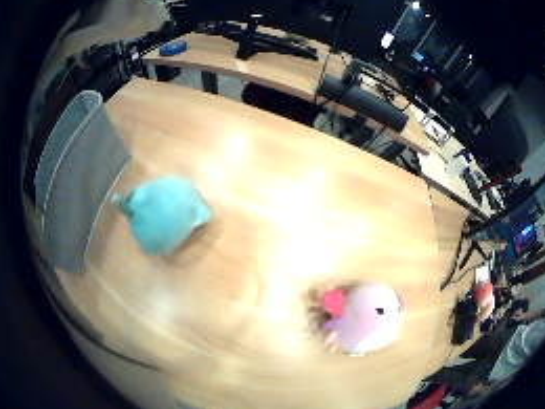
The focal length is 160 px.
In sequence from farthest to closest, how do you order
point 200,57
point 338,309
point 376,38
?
point 200,57 → point 376,38 → point 338,309

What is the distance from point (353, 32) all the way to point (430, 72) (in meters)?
2.497

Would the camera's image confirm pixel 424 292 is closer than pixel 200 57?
Yes

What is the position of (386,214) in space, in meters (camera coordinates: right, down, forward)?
(0.273, 0.037, 0.325)

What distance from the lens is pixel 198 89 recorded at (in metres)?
1.496

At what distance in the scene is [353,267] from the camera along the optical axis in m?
0.277

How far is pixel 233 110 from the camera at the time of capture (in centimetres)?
38.5

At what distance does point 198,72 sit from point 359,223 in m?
2.581

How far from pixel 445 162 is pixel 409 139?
0.536 meters

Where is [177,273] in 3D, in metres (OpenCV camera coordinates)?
(-0.162, 0.120, 0.243)

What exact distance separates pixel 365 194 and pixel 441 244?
1.422 feet

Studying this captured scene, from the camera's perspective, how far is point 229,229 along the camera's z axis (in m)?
0.282

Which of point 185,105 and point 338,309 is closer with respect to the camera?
point 338,309

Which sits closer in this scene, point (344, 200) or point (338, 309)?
point (338, 309)

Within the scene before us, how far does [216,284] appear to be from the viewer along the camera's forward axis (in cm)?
24.7

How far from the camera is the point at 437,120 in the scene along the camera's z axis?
1.373 meters

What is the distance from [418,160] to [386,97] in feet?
1.100

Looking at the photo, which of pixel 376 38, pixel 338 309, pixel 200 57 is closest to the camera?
pixel 338 309

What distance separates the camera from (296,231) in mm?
294

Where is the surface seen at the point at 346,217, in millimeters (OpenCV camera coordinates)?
(155, 32, 315)

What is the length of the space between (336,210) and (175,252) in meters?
0.315

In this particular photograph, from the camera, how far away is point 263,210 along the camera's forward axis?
0.301 meters

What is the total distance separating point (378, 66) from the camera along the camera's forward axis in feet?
4.365
